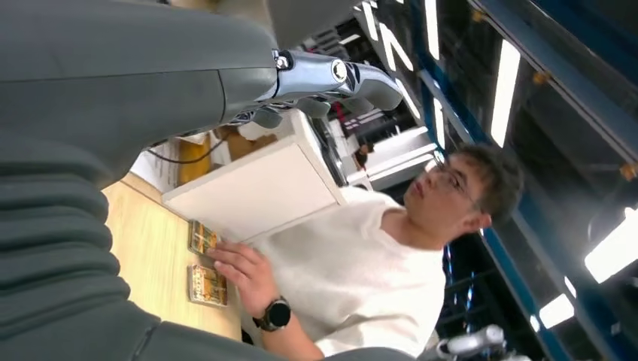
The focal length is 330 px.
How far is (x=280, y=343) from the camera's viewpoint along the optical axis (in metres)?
0.517

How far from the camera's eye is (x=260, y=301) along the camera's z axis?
513 mm

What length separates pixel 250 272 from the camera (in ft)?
1.694
